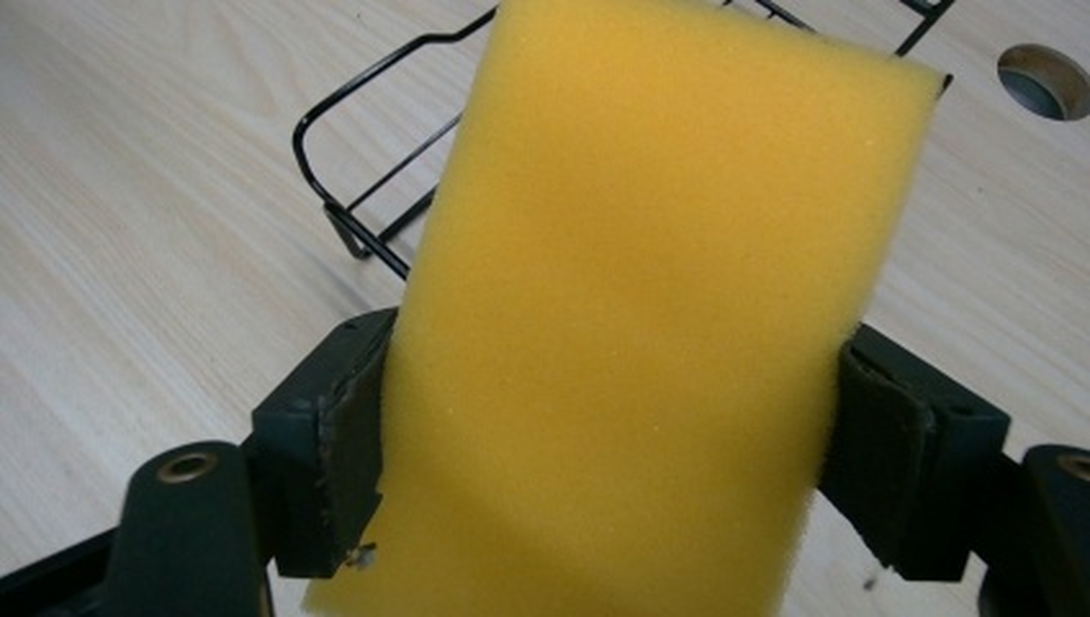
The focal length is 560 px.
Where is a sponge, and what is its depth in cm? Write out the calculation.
Pixel: (679, 173)
Endpoints: (413, 273), (832, 404)
Size in the image = √((832 − 413)² + (404 − 273)²) = 439 px
Physical size ≈ 6.6 cm
Distance from the camera = focal length × physical size / size in the image = 560 × 6.6 / 439 = 8.4 cm
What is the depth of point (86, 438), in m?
0.190
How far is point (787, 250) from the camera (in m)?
0.078
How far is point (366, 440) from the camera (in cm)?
7.9
